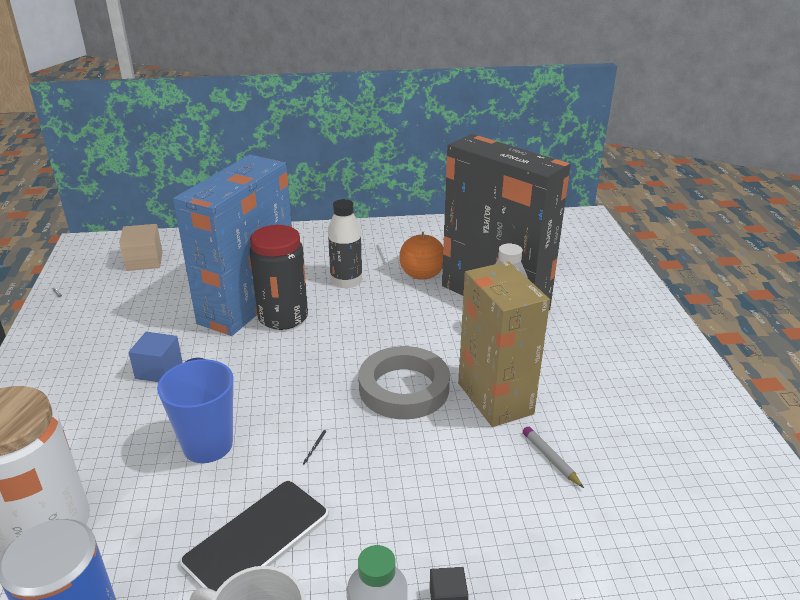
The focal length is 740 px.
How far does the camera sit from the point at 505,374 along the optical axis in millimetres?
837

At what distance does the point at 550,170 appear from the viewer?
0.937m

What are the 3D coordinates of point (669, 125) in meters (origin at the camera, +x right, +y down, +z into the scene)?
(1.132, -0.733, 3.106)

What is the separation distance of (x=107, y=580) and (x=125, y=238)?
2.105 feet

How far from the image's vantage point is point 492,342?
82.5 centimetres

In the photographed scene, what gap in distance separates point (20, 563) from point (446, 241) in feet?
2.256

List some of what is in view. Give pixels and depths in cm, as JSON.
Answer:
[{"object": "block", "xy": [448, 584], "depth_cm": 66.5}, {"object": "marker", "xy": [552, 455], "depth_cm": 82.5}]

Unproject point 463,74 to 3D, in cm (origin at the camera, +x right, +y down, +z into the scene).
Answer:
(10.9, -38.7, 127.1)

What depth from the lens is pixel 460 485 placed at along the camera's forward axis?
0.803 m

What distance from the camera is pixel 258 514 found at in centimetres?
75.9

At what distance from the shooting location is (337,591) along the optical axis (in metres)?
0.694

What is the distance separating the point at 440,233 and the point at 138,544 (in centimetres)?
72.7

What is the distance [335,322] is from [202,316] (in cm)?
18.6

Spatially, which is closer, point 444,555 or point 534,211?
point 444,555

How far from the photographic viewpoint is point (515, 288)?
820 millimetres

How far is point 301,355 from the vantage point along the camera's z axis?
3.254 feet

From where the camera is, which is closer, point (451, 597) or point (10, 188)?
point (451, 597)

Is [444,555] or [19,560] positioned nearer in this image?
[19,560]
